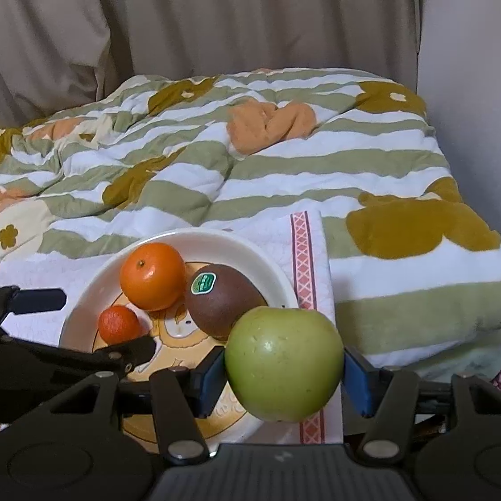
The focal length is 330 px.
If the wrist camera were aimed at the small mandarin at 119,324, which way should it pan to aim at the brown kiwi, right or left?
right
With the origin at the small mandarin at 119,324 and x increasing to the left in the image, is the brown kiwi's x coordinate positive or negative?
negative
